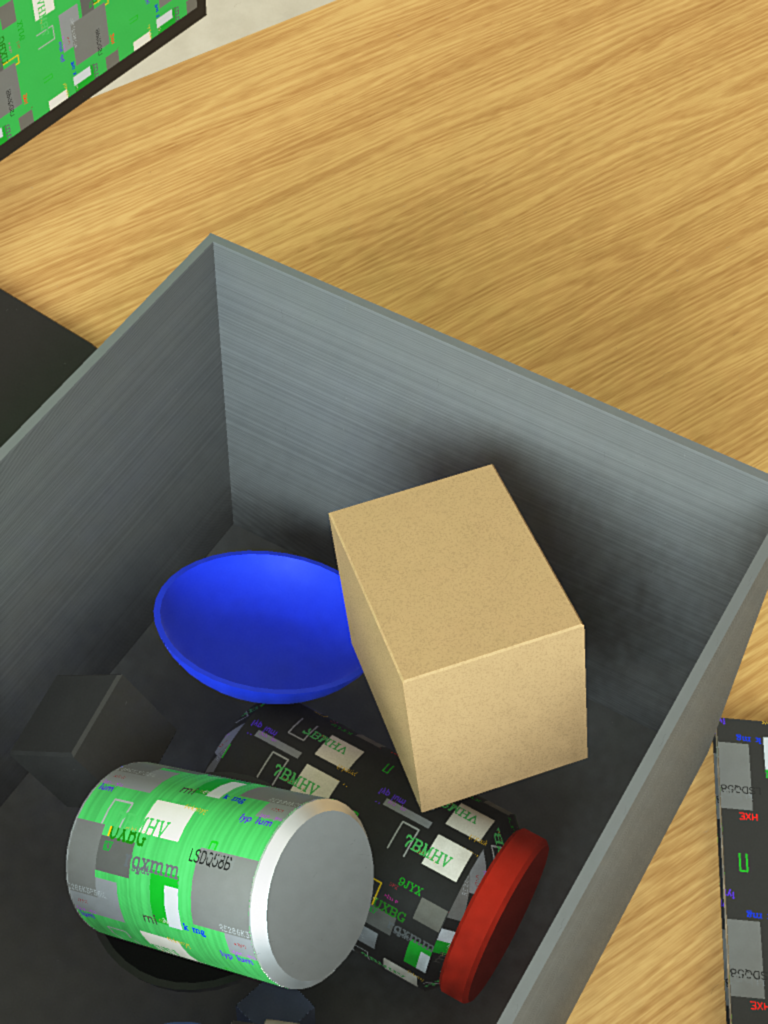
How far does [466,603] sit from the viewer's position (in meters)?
0.664

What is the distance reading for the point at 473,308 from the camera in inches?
41.64

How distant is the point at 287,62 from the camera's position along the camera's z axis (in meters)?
1.214

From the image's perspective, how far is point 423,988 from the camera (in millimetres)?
732

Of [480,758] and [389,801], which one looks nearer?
[480,758]

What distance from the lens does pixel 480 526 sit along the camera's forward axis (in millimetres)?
694

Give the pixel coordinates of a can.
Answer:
(222,872)

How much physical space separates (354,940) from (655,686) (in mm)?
248

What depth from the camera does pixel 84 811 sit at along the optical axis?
67.2 centimetres

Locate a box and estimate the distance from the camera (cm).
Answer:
(462, 636), 65.1 cm

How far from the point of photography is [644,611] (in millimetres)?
793

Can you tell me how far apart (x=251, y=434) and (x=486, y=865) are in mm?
272

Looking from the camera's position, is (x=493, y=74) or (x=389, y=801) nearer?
(x=389, y=801)

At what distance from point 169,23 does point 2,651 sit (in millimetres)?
453

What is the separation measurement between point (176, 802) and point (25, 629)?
154 millimetres

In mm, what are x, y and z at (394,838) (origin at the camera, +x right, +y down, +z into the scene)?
(5, 145, 720)

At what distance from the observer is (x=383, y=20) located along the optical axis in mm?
1250

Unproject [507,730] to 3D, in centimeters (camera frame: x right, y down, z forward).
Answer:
(5.2, 9.1, 67.9)

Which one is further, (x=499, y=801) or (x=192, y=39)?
(x=192, y=39)
